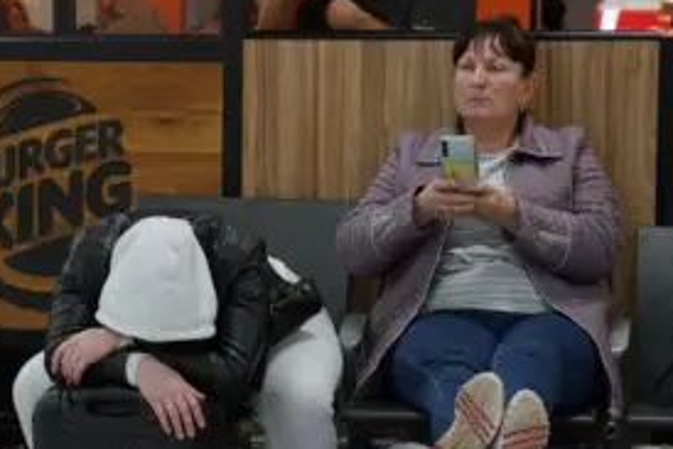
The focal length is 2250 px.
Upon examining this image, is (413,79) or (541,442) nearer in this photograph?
(541,442)

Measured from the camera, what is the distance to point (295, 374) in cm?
486

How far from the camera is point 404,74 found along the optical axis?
5.64 metres

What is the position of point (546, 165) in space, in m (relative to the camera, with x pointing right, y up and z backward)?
(0.48, 0.14, -5.17)

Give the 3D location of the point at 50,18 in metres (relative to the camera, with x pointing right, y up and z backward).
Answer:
(-0.75, 0.54, -5.95)

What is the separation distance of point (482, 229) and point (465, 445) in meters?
0.87

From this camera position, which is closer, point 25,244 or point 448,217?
point 448,217

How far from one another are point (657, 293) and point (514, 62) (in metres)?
0.71

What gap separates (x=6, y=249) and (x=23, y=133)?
0.31 m

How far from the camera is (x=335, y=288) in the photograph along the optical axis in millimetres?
5471

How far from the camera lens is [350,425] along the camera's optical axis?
15.8ft

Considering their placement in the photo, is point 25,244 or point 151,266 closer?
point 151,266

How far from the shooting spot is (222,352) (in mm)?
4690

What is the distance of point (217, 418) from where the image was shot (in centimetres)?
464

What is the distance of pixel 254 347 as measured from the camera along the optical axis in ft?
15.5

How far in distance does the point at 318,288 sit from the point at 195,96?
660 millimetres

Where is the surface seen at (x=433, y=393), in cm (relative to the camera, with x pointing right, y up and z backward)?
(20, -36, -474)

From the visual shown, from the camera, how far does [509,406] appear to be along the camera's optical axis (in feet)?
14.3

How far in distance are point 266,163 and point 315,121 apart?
17cm

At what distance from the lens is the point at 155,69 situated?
19.0 feet

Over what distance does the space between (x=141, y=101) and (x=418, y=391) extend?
138 centimetres
